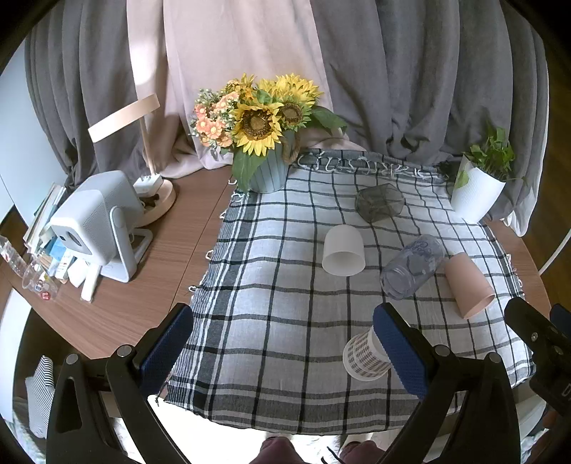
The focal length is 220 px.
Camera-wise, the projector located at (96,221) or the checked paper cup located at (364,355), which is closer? the checked paper cup
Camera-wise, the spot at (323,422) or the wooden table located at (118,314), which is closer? the spot at (323,422)
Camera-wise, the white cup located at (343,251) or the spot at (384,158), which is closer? the white cup located at (343,251)
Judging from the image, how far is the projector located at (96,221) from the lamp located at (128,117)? 216 millimetres
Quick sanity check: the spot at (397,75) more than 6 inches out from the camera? yes
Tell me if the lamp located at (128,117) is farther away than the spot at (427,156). no
